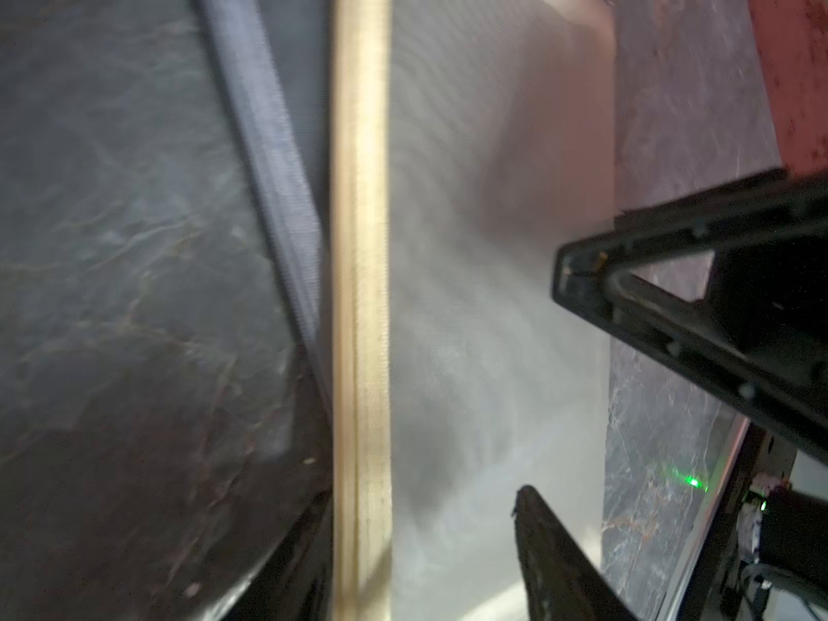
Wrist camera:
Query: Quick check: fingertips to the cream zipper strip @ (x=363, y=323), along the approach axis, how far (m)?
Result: approx. 0.020 m
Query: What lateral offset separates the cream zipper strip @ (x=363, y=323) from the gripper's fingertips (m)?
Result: left by 0.017 m
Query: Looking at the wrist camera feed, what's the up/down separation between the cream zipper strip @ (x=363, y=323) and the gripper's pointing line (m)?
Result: up by 0.042 m
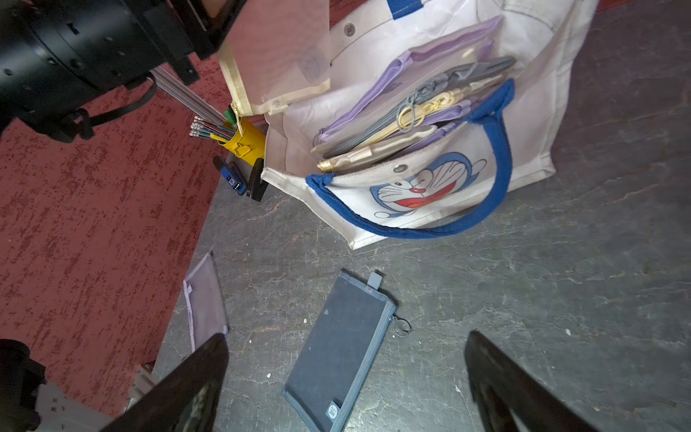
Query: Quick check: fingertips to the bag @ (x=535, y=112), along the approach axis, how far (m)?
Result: approx. 0.197 m
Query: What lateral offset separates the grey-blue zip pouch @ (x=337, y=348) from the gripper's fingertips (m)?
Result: left by 0.009 m
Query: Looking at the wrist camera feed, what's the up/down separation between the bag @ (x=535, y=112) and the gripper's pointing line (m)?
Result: up by 0.062 m
